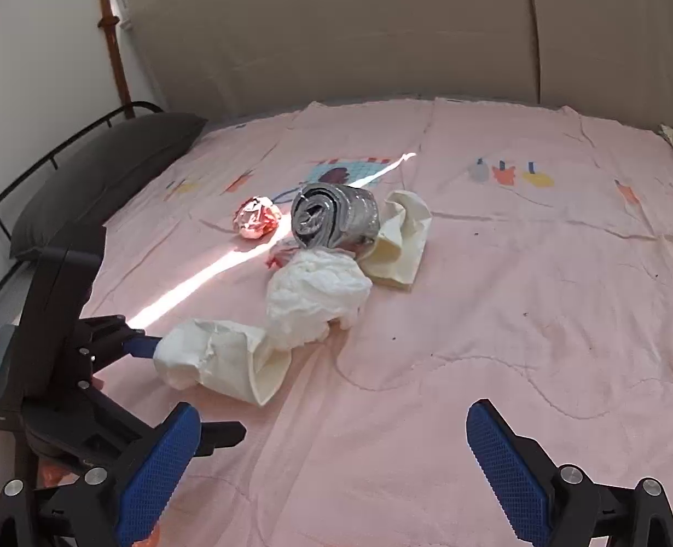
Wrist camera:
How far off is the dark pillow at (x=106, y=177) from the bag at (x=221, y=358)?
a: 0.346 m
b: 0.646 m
b

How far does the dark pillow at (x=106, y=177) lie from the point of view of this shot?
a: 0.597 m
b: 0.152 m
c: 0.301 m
a

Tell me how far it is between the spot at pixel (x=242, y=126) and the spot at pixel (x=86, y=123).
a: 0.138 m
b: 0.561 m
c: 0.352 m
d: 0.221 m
b

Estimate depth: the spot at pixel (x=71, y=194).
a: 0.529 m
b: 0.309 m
a

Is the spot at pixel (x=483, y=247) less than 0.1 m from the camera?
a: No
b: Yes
a

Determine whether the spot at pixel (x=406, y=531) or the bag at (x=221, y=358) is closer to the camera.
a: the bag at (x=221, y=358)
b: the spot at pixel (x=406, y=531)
b

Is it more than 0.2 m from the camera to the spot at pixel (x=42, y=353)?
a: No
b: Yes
a

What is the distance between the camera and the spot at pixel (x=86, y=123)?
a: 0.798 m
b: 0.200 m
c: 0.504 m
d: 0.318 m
a

